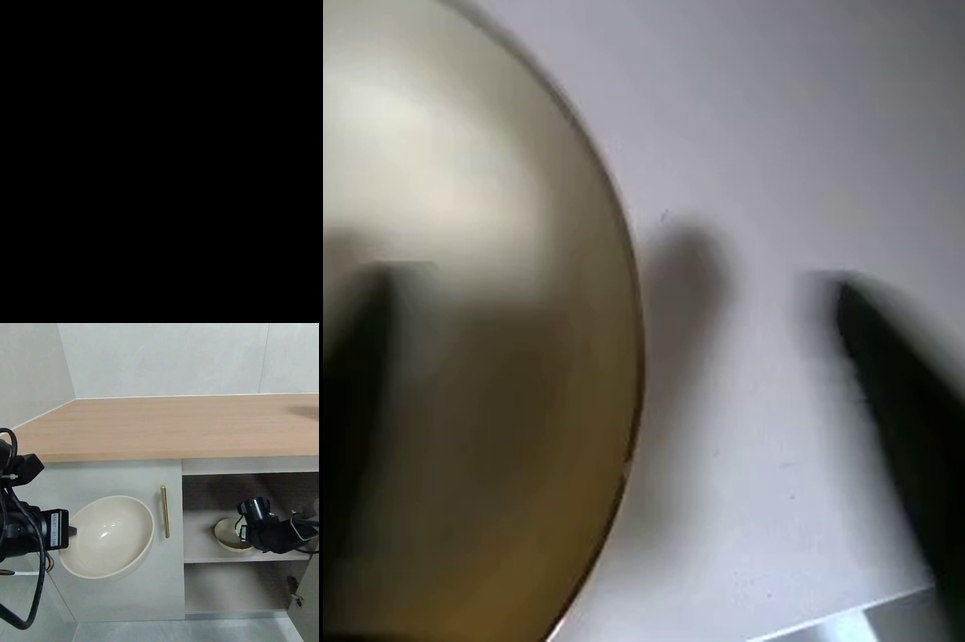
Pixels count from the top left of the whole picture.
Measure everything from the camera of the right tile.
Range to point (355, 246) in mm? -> 177
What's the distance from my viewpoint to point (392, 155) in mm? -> 179
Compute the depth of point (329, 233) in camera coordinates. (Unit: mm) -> 179
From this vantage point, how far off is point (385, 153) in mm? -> 178
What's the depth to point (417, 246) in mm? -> 180
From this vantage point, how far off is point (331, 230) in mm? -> 180
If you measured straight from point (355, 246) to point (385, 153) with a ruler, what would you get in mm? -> 24
